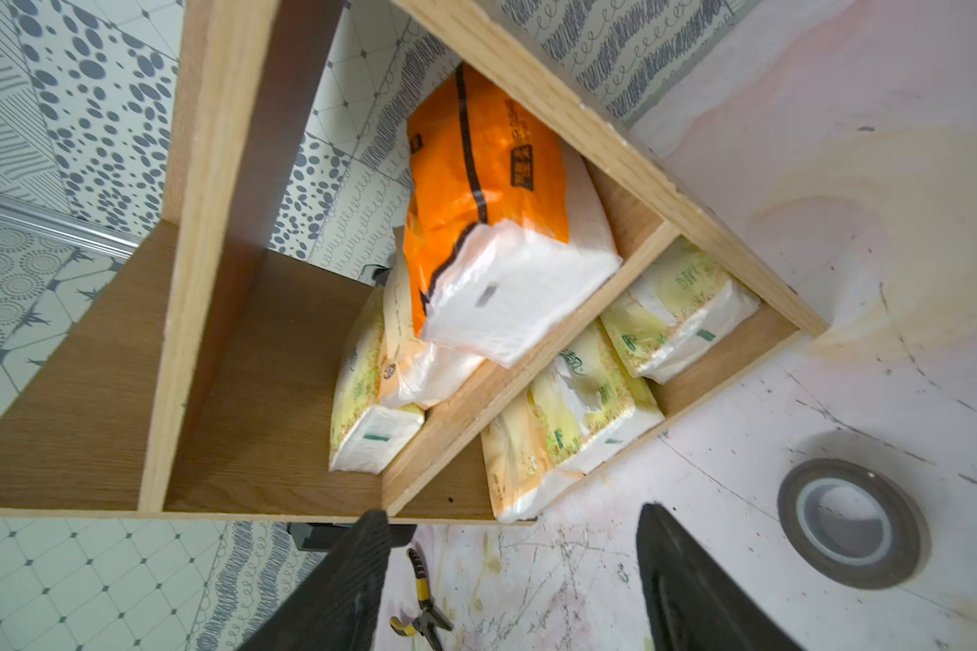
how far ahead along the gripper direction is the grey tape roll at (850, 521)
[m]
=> 0.074
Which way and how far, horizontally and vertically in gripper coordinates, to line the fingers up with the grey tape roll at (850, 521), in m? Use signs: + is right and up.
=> [0.190, -0.098]
